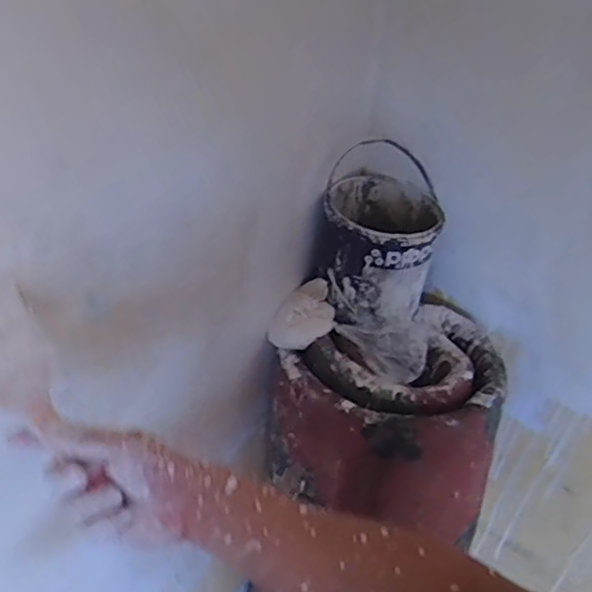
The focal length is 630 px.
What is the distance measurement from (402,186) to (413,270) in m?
0.156

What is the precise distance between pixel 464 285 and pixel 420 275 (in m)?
0.144

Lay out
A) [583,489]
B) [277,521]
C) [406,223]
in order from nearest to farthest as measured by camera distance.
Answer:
[277,521] → [406,223] → [583,489]

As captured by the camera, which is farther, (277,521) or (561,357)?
(561,357)

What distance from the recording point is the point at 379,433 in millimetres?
864

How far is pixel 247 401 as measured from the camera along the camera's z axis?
1.016 meters

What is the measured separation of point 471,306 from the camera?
1101mm

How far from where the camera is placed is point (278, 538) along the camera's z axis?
1.506ft

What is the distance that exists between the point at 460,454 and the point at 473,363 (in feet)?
0.479

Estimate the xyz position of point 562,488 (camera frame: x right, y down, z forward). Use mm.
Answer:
(508, 366, 1186)

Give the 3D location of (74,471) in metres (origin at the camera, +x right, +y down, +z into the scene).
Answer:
(-0.164, 0.130, 0.474)

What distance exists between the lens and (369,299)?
0.954m

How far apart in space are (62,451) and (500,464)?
999mm

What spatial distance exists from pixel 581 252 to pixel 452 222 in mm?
206

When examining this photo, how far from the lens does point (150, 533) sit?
46.7 cm

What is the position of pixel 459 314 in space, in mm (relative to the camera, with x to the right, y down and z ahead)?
(277, 31, 1052)

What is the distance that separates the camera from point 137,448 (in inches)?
18.24

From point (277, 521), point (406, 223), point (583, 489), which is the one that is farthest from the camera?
point (583, 489)

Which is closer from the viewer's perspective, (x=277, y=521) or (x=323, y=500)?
(x=277, y=521)

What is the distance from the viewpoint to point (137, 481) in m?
0.462

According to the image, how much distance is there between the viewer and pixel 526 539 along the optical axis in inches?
51.43

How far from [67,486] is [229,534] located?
4.91 inches
